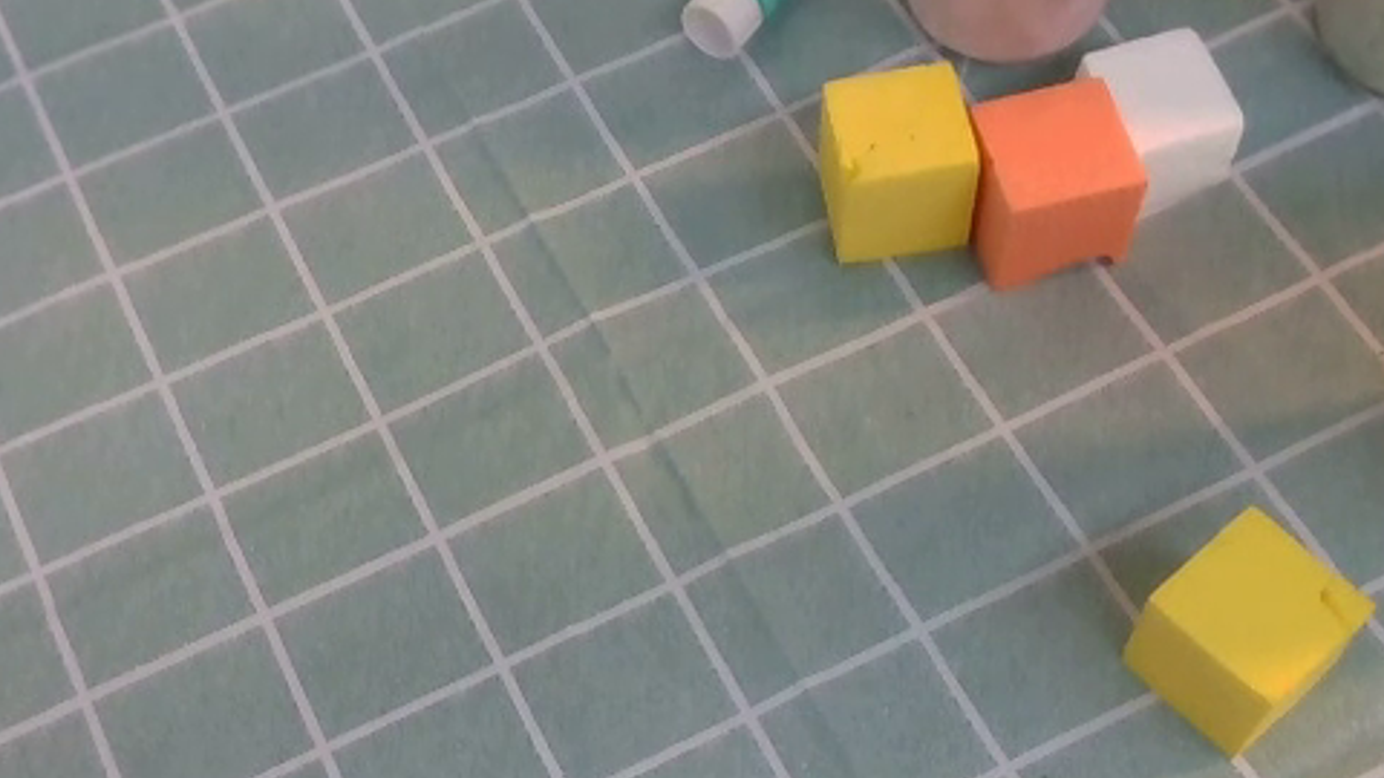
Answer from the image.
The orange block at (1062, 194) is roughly 1.5in across.
